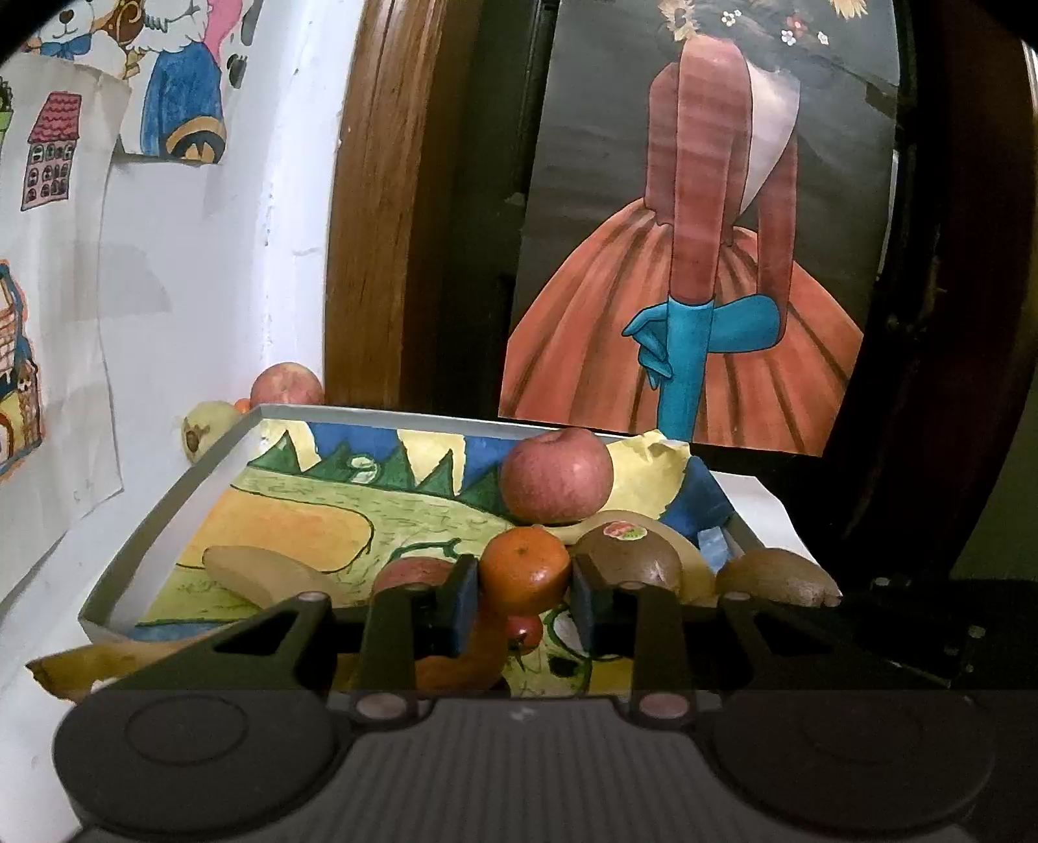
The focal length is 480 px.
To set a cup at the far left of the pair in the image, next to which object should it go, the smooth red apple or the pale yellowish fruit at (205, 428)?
the pale yellowish fruit
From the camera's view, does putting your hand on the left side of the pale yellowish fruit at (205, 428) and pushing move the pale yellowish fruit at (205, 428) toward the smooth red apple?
yes
